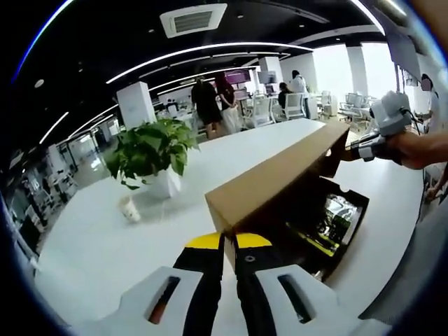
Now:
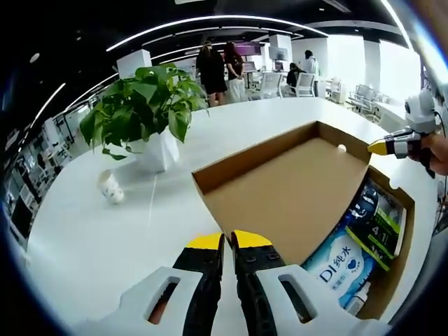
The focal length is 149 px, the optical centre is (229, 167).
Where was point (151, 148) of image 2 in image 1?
[159, 180]
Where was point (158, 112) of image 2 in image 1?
[163, 155]
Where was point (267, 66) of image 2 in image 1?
[260, 89]
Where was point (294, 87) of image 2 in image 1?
[284, 109]
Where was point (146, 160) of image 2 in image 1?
[155, 190]
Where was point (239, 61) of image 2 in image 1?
[230, 91]
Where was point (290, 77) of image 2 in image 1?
[281, 98]
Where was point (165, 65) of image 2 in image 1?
[164, 120]
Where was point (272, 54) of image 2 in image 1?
[262, 79]
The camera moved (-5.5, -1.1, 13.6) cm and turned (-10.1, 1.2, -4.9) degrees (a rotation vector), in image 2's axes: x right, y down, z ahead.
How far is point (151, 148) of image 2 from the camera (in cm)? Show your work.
Match in image 1: (159, 180)
Lens distortion: too large to triangulate
Depth by eye ≈ 35.1 cm
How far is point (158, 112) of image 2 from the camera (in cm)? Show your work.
Match in image 1: (163, 155)
Lens distortion: too large to triangulate
Depth by eye ≈ 29.5 cm
